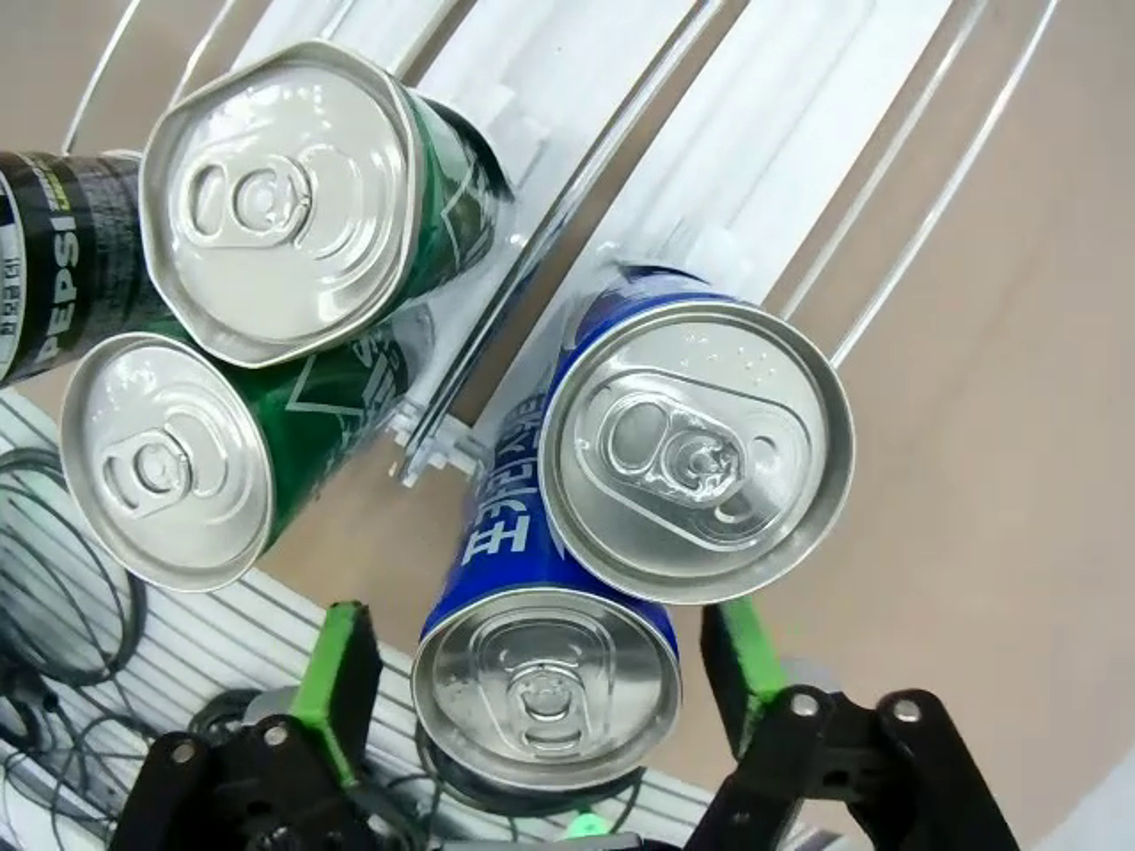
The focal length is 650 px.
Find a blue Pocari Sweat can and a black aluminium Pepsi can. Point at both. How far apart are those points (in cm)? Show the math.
Blue Pocari Sweat can: pixel (699, 435), depth ≈ 9.6 cm
Black aluminium Pepsi can: pixel (77, 288), depth ≈ 10.8 cm
Gap in the image plane ≈ 13.0 cm
Depth gap = 10.8 - 9.6 = 1.2 cm
Straight-line distance = √(gap in the image plane² + depth gap²) = √(13.0² + 1.2²) = 13.1 cm
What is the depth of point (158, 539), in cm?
10.6
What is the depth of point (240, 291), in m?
0.089
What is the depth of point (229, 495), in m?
0.103
